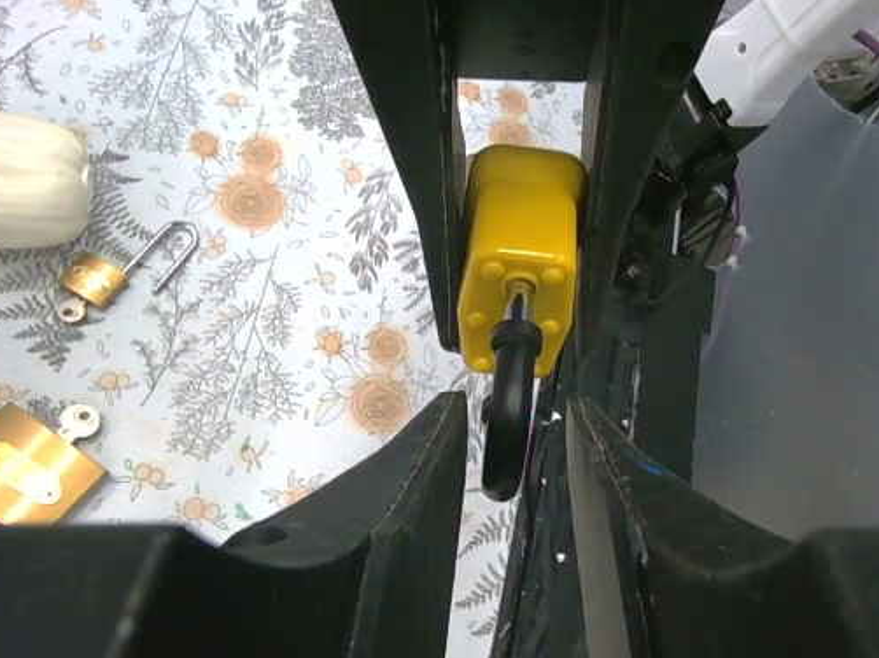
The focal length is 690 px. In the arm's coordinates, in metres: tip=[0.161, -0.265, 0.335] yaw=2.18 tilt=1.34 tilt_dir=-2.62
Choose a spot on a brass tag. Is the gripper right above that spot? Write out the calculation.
Brass tag: pixel (32, 475)
Spot straight below the gripper: (515, 411)
Gap right in the picture: about -0.173 m
Gap up in the picture: about 0.037 m (as if seen from straight overhead; perspective puts the point's pixel below the landing spot)
Picture right, in the arm's axes = (cos(yaw), sin(yaw)) = (cos(2.18), sin(2.18)) = (-0.572, 0.820)
Picture up, in the arm's axes = (-sin(yaw), cos(yaw)) = (-0.820, -0.572)
Move = gap right * picture right + gap up * picture up = -0.173 * (-0.572, 0.820) + 0.037 * (-0.820, -0.572) = (0.069, -0.163) m
New position = tip + move = (0.161, -0.265) + (0.069, -0.163) = (0.230, -0.428) m
Length of the move = sqrt(0.069^2 + (-0.163)^2) = 0.177 m
Lined up (within 0.02 m)? 0.177 >= 0.02, so no
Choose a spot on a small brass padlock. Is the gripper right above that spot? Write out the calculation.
Small brass padlock: pixel (93, 279)
Spot straight below the gripper: (515, 411)
Gap right in the picture: about -0.173 m
Gap up in the picture: about 0.159 m
Picture right, in the arm's axes = (cos(yaw), sin(yaw)) = (cos(2.18), sin(2.18)) = (-0.572, 0.820)
Picture up, in the arm's axes = (-sin(yaw), cos(yaw)) = (-0.820, -0.572)
Move = gap right * picture right + gap up * picture up = -0.173 * (-0.572, 0.820) + 0.159 * (-0.820, -0.572) = (-0.031, -0.233) m
New position = tip + move = (0.161, -0.265) + (-0.031, -0.233) = (0.130, -0.498) m
Length of the move = sqrt((-0.031)^2 + (-0.233)^2) = 0.235 m
Lined up (within 0.02 m)? 0.235 >= 0.02, so no
